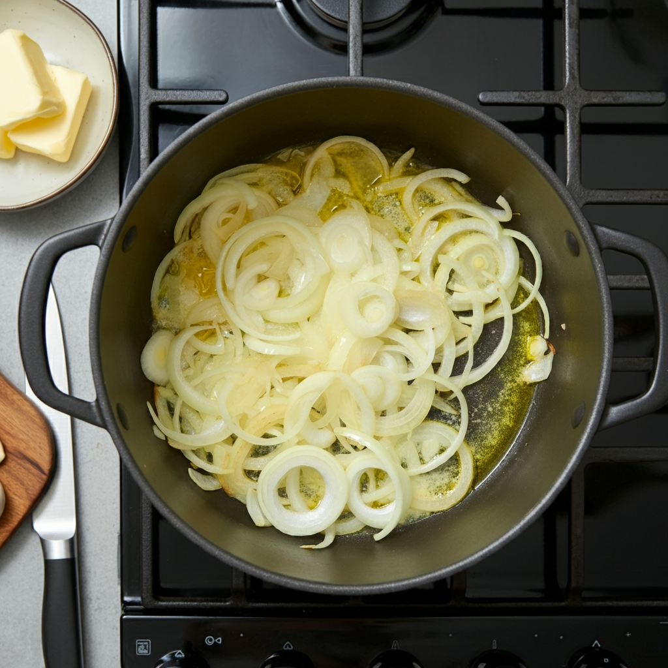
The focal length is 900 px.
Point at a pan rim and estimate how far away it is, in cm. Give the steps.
Position in the image: (393, 89)
Edges: (92, 305), (610, 357)
Apparent size = √((610 - 92)² + (357 - 305)²) = 521 px
Actual size ≈ 28.8 cm
Depth = focal length × actual size / apparent size = 900 × 28.8 / 521 = 49.8 cm
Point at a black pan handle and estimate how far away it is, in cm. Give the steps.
Position in the image: (38, 317)
Edges: (51, 406), (57, 235)
Apparent size = √((57 - 51)² + (406 - 235)²) = 171 px
Actual size ≈ 9.2 cm
Depth = focal length × actual size / apparent size = 900 × 9.2 / 171 = 48.4 cm
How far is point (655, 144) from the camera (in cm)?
56.8
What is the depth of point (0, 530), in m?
0.584
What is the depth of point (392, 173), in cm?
59.6
